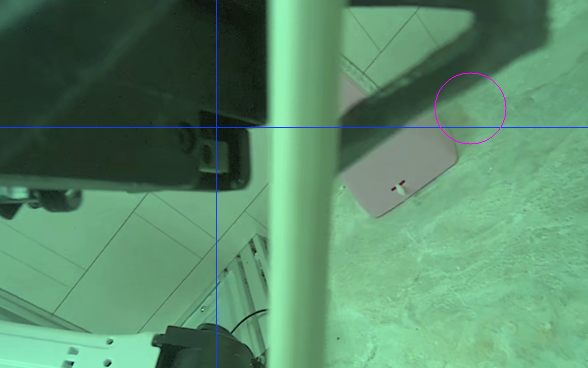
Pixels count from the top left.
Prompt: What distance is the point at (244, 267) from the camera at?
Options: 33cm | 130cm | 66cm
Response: 66cm

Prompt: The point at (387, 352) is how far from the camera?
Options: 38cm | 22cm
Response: 38cm

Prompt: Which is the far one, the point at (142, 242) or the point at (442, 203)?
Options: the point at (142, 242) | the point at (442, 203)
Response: the point at (142, 242)

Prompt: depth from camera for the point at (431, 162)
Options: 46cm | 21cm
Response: 46cm

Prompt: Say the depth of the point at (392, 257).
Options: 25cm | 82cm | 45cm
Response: 45cm

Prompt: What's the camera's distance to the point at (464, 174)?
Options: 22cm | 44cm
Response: 44cm

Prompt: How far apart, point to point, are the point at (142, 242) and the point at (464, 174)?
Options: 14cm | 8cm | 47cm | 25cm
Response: 47cm

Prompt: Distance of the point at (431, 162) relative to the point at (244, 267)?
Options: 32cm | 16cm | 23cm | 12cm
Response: 32cm

